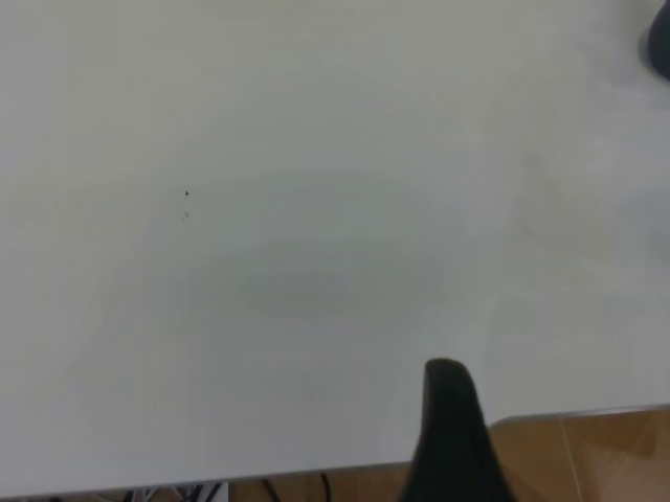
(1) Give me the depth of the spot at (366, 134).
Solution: Roughly 57.0 centimetres from the viewpoint.
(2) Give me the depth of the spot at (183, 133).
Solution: Roughly 56.7 centimetres from the viewpoint.
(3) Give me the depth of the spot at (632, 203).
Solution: Roughly 54.2 centimetres from the viewpoint.
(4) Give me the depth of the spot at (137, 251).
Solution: Roughly 51.8 centimetres from the viewpoint.
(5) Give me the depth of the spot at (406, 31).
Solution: Roughly 62.1 centimetres from the viewpoint.
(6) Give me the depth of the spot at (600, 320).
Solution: Roughly 49.7 centimetres from the viewpoint.
